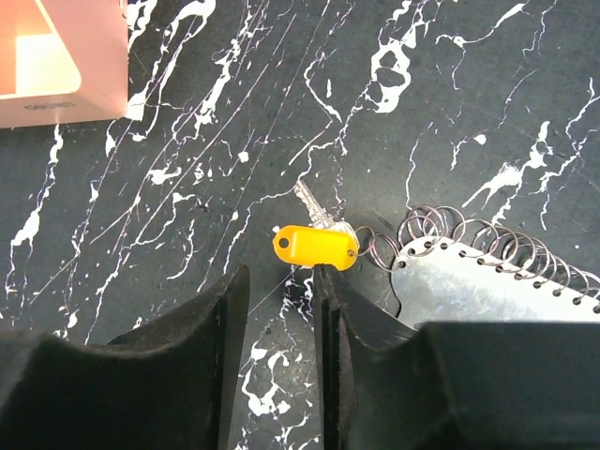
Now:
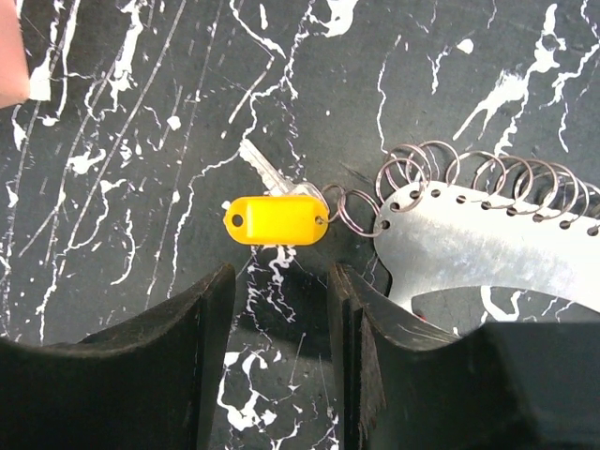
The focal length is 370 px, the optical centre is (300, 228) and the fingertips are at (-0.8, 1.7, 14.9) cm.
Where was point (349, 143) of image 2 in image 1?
[382, 196]
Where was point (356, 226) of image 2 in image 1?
[381, 262]
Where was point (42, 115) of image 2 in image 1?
[133, 132]
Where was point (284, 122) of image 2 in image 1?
[333, 172]
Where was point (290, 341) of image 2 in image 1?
[311, 346]
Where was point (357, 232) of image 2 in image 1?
[381, 266]
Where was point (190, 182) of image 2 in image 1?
[249, 206]
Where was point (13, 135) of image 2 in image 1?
[105, 143]
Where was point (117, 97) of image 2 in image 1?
[199, 128]
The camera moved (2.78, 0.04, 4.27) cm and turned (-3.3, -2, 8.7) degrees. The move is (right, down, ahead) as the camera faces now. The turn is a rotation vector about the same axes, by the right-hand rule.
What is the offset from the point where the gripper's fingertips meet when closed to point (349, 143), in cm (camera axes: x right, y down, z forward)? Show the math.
Match in image 1: (382, 196)
Lens distortion: small
Without the rotation = (382, 196) rotated by (3.3, 2, -8.7) degrees = (389, 161)
Shift in x = 389 − 349 = 40 px
Pixels from centre = 389 − 300 = 89 px
Depth = (focal length × move right − pixels from centre × move ahead) / shift = (370 × 2.78 − 89 × 4.27) / 40 = (1028.6 − 380.03) / 40 = 648.57 / 40 = 16.2 cm
Right of the camera = (x − centre x) × depth / focal length = (349 − 300) × 16.2 / 370 = 2.1 cm
Down from the camera = (y − centre y) × depth / focal length = (143 − 228) × 16.2 / 370 = -3.7 cm
Offset = (right, down, depth) − fingertips = (2.1, -3.7, 16.2) − (-0.8, 1.7, 14.9) = (2.9, -5.4, 1.3) cm
If I closed now, would that point be between the fingertips? no
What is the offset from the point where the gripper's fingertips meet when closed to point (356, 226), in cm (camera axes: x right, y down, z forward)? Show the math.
Match in image 1: (381, 262)
Lens distortion: small
Without the rotation = (381, 262) rotated by (3.3, 2, -8.7) degrees = (397, 227)
Shift in x = 397 − 356 = 41 px
Pixels from centre = 397 − 300 = 97 px
Depth = (focal length × move right − pixels from centre × move ahead) / shift = (370 × 2.78 − 97 × 4.27) / 41 = (1028.6 − 414.19) / 41 = 614.41 / 41 = 15.0 cm
Right of the camera = (x − centre x) × depth / focal length = (356 − 300) × 15.0 / 370 = 2.3 cm
Down from the camera = (y − centre y) × depth / focal length = (226 − 228) × 15.0 / 370 = -0.1 cm
Offset = (right, down, depth) − fingertips = (2.3, -0.1, 15.0) − (-0.8, 1.7, 14.9) = (3.1, -1.8, 0.1) cm
If I closed now, would that point be between the fingertips? maybe
